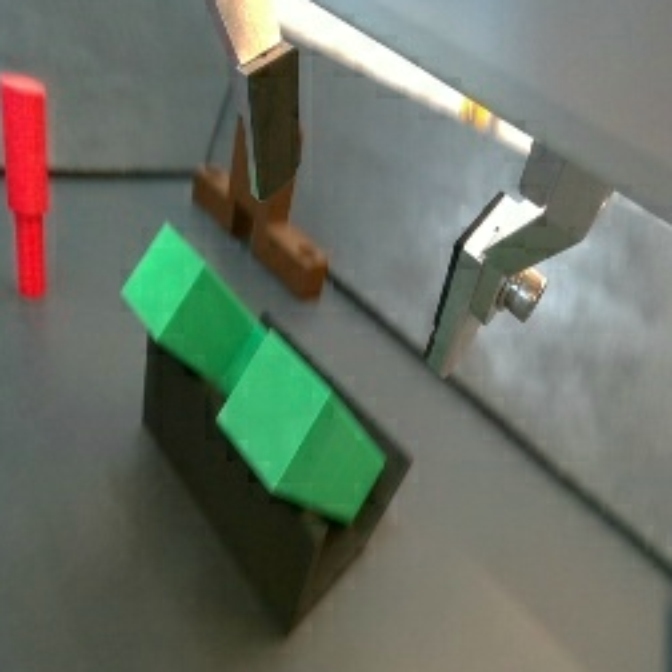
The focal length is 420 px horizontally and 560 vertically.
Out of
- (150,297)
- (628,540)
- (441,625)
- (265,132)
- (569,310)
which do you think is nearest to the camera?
(265,132)

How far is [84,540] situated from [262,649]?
85 millimetres

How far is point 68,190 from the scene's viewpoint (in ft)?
1.274

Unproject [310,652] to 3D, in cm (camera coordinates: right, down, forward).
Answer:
(-1.1, 10.1, 17.6)

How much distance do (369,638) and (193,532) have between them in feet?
0.293

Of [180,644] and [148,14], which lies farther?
[148,14]

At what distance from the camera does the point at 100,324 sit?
274 millimetres

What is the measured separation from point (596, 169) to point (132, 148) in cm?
48.9

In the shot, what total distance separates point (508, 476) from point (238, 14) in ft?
0.923

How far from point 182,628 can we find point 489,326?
0.300 m

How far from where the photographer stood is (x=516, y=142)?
464mm

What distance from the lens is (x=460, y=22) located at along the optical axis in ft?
0.216

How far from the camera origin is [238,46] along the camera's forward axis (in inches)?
5.11

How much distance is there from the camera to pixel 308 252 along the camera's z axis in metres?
0.394

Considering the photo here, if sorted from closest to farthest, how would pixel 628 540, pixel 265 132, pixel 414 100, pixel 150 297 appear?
pixel 265 132 < pixel 150 297 < pixel 628 540 < pixel 414 100

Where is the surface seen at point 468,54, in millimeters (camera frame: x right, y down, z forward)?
(21, -34, 67)

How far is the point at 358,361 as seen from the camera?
347 millimetres

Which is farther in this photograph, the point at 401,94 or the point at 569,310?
the point at 401,94

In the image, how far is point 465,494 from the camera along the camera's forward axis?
27.7 cm

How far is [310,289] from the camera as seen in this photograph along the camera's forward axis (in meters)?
0.386

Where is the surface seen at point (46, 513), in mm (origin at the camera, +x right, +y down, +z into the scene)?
(-127, 58, 178)

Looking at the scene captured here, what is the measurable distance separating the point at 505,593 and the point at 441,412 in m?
0.121

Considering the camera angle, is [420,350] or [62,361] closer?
[62,361]
